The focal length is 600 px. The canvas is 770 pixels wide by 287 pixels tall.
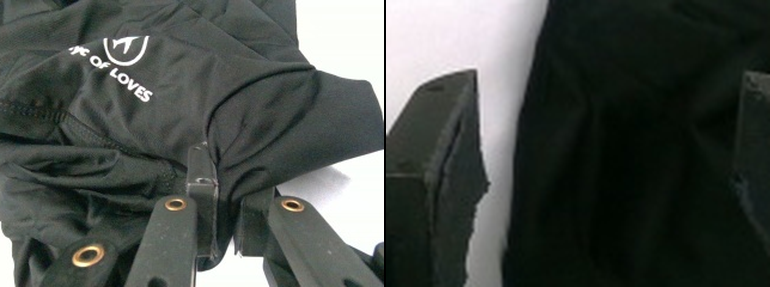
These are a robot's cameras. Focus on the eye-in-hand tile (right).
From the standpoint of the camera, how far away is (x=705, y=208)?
199 millimetres

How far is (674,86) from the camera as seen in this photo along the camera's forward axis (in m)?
0.22

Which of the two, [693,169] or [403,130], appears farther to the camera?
[693,169]

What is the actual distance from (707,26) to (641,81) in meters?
0.04

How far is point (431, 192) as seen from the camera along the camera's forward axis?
0.245 ft

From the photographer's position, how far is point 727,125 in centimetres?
21.6

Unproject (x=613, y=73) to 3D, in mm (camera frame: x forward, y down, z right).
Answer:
(222, -26, 13)

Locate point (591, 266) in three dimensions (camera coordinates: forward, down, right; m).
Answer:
(0.186, 0.037, 0.004)

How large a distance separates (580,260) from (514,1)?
105mm

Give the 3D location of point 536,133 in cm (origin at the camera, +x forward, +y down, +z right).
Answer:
(20.3, -0.4, -1.4)

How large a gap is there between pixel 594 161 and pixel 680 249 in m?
0.04

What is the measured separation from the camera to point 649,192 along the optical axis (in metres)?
0.20

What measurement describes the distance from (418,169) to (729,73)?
172mm

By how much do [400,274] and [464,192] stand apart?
19mm

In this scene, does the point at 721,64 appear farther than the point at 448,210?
Yes

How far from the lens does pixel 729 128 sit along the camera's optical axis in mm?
216

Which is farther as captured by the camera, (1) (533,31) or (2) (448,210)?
(1) (533,31)

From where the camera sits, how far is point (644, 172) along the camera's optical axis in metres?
0.20

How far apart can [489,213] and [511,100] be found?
1.64 inches

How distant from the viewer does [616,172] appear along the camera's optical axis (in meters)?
0.20

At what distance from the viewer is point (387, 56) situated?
206 millimetres
